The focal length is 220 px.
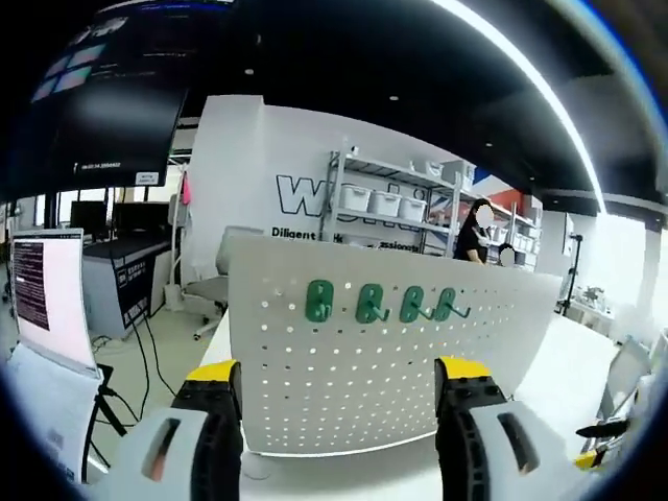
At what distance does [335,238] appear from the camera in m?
2.77

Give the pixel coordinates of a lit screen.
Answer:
(47, 303)

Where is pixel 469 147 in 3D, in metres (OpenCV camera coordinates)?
(2.038, -1.698, 2.613)

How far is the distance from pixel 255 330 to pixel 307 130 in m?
2.80

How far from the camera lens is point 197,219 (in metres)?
2.19

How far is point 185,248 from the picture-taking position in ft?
7.20

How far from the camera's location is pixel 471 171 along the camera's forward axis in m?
2.55

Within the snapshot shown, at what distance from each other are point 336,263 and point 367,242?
8.845 ft

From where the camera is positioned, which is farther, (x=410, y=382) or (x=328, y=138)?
(x=328, y=138)

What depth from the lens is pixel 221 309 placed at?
204.0 cm

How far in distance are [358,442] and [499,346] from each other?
307mm

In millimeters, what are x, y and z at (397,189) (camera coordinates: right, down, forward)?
(848, -959, 2875)

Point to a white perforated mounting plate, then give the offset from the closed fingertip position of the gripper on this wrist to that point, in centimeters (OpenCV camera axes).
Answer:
(386, 360), offset (6.5, 7.4, 12.1)

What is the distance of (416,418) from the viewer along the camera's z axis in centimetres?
29.6

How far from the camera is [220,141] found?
2100 millimetres

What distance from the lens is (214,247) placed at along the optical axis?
7.600 ft

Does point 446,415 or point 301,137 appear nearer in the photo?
point 446,415

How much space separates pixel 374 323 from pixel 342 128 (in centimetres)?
287.9

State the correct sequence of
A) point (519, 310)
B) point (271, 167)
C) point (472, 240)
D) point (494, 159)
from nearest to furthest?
point (519, 310) → point (472, 240) → point (271, 167) → point (494, 159)
